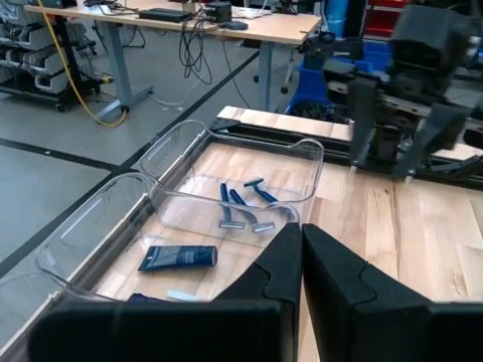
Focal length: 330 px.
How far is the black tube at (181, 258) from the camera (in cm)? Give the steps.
Actual size: about 10.3 cm
Endpoints: (144, 258), (216, 258)
Apparent size = 216 - 144 = 72 px
Depth = focal length * actual size / apparent size = 330 * 10.3 / 72 = 47.2 cm
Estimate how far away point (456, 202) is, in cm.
59.0
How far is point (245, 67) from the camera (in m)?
3.57
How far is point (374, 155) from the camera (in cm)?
65.1
